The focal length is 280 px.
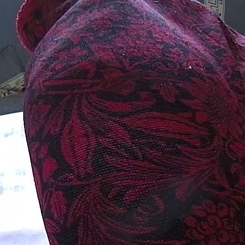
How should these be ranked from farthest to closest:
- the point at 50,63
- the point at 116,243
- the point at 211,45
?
the point at 211,45 > the point at 50,63 > the point at 116,243

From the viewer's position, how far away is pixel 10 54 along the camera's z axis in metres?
1.082

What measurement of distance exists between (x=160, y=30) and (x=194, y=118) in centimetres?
3.6

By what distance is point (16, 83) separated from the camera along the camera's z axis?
105.9 cm

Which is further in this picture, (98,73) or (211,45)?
(211,45)

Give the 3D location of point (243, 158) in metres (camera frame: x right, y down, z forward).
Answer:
(0.038, 0.011, 0.082)

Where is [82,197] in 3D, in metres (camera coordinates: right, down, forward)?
(-0.011, 0.019, 0.071)

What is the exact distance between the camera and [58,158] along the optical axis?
0.076m

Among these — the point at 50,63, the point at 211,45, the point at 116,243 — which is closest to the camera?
the point at 116,243

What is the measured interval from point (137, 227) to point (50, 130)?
0.037 metres

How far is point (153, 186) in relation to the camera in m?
0.070

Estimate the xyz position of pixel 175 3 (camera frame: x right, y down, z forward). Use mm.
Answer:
(24, -60, 126)

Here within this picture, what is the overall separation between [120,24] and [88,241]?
0.070 m

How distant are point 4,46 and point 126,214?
1180 mm

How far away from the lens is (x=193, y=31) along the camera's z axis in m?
0.118

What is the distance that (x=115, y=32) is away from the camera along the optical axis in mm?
89

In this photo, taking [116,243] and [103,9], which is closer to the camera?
[116,243]

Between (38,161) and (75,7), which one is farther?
(75,7)

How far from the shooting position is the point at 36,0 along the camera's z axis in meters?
0.119

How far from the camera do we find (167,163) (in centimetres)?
7.2

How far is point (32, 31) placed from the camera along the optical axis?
119 mm
